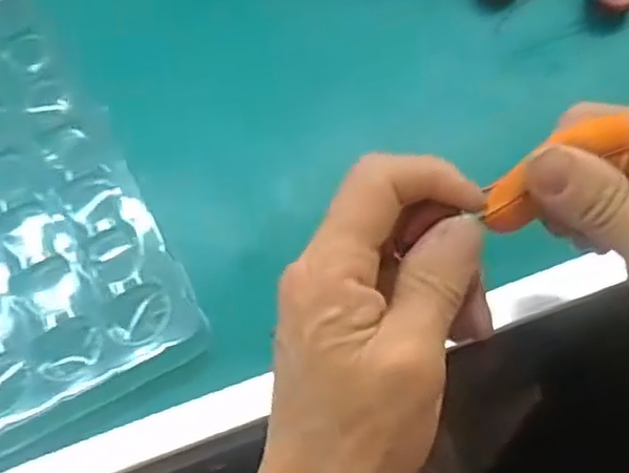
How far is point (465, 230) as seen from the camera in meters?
0.241

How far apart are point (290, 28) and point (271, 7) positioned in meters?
0.017

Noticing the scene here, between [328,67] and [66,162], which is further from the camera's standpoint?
[328,67]

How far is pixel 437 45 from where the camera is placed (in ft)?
1.304

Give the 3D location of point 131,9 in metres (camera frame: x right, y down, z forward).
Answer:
(-0.104, -0.129, 0.406)

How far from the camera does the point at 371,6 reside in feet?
1.336

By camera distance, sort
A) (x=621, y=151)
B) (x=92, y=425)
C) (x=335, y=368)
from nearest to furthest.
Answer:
1. (x=335, y=368)
2. (x=621, y=151)
3. (x=92, y=425)

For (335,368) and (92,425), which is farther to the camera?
(92,425)

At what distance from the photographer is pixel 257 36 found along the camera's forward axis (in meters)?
0.413

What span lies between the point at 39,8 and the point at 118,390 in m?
0.221

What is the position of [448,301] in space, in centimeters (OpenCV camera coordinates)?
(4.4, 2.1, 23.2)

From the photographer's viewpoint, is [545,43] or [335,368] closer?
[335,368]

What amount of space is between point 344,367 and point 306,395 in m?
0.017

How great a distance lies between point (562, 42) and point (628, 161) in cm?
16.8

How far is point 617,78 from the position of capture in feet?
1.180

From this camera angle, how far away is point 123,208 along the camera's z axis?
363mm

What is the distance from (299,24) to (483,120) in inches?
4.71

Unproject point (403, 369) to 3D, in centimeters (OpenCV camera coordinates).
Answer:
(2.7, 4.0, 21.4)

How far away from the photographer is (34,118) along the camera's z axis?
381 millimetres

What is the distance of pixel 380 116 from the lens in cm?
40.3

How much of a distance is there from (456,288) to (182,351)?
0.155 metres

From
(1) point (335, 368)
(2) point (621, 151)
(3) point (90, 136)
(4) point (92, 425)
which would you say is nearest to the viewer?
(1) point (335, 368)

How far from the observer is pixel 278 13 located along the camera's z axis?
1.358 ft
